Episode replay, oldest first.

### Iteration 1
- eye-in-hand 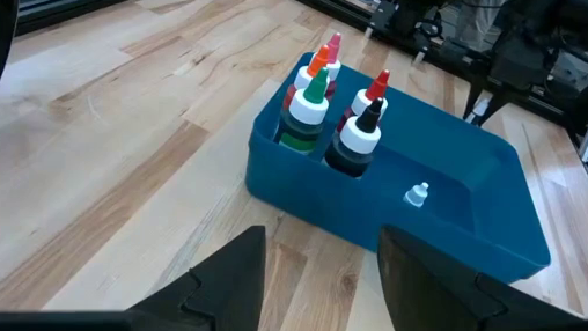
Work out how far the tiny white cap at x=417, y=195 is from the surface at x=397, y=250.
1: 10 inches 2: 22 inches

1

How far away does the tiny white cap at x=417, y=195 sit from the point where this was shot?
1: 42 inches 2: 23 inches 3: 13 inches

3

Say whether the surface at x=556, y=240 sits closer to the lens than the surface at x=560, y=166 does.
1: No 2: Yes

2


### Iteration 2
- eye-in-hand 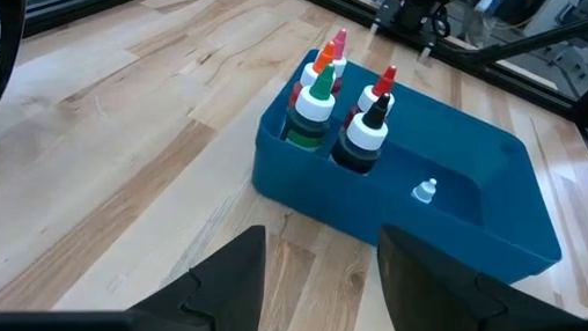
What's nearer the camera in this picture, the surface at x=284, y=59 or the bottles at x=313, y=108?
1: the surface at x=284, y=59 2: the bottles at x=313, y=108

2

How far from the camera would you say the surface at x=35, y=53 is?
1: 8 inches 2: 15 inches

2

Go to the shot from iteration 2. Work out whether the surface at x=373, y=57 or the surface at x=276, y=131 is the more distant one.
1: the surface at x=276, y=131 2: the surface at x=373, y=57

2


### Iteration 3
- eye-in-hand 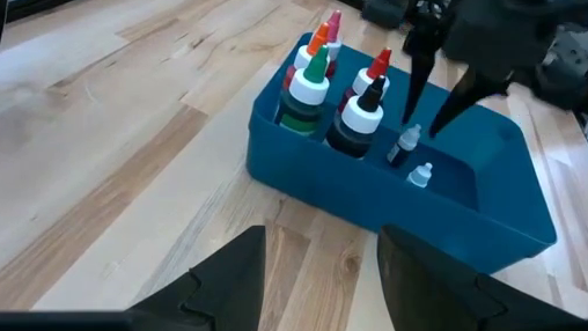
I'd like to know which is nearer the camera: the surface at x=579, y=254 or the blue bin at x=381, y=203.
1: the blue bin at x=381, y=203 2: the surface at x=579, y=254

1

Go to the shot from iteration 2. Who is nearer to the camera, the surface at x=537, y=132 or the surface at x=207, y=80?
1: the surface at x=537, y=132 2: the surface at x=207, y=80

2

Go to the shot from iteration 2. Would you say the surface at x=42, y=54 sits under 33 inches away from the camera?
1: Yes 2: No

1

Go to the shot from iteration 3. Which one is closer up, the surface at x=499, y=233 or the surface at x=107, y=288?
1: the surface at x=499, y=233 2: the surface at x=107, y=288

2

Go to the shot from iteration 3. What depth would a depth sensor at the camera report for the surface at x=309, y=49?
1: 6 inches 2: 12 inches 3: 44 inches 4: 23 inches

2

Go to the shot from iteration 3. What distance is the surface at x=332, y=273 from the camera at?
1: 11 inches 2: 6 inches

1

